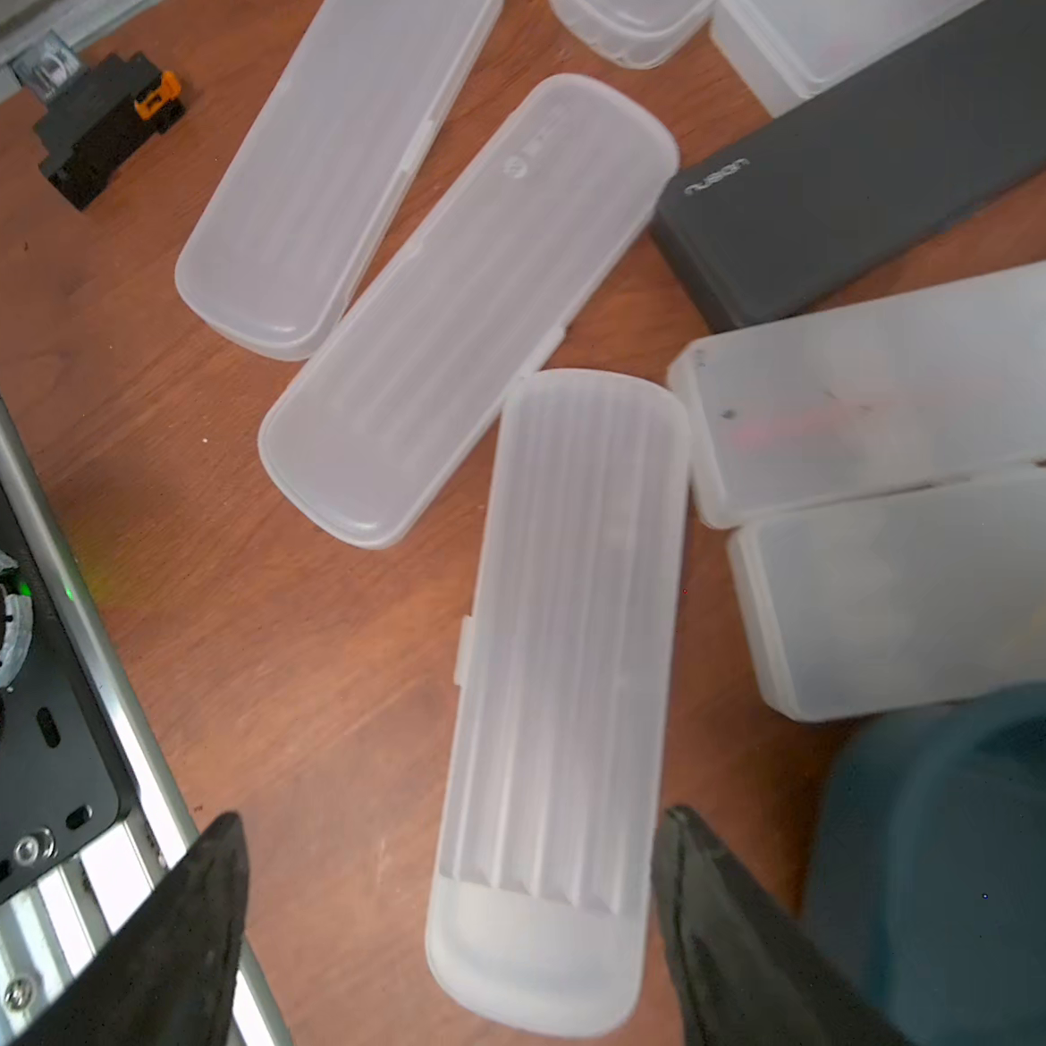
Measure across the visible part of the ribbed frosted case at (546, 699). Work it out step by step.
Real size ≈ 7.8 cm
Opposite edges: (461, 690), (667, 713)
Size in the image = √((667 - 461)² + (713 - 690)²) = 207 px
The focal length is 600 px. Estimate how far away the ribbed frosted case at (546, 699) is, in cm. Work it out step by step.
Depth = focal length · real size / size in the image = 600 · 7.8 / 207 = 22.6 cm
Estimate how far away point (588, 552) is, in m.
0.236
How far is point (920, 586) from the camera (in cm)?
21.7
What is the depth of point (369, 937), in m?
0.231
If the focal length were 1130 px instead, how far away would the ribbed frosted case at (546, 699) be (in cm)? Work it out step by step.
Depth = focal length · real size / size in the image = 1130 · 7.8 / 207 = 42.6 cm
